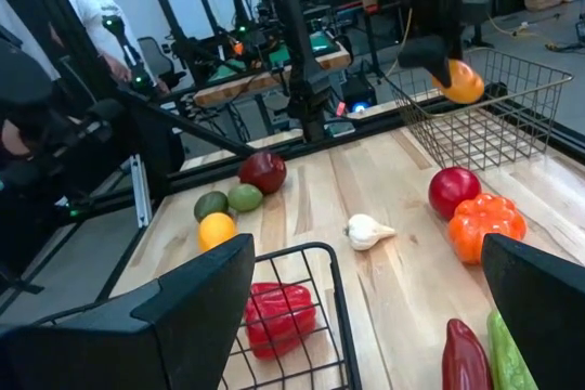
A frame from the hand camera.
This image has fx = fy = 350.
**To slide the red chili at (467, 369) to the horizontal centre of the photo, which way should it move, left or right?
a. right b. left**
b

**Fill the blank with left or right so the sentence is correct for the camera view: 'The gripper is not to the ___ of the red chili at (467, 369).'
a. right b. left**
a

**If the garlic were pulled directly toward the tomato at (455, 183), would it move to the left or right in the image?
a. left b. right**
b

**If a visual-servo error is the garlic's pixel position minus the tomato at (455, 183)'s, does the x part of that error point right or left?
a. right b. left**
b

**Of the red chili at (467, 369) and the tomato at (455, 183), is the tomato at (455, 183) the one that isn't nearer the camera?
a. yes b. no**
a

**Is `depth(the tomato at (455, 183)) - depth(the red chili at (467, 369))` negative or positive?
a. negative b. positive**
b

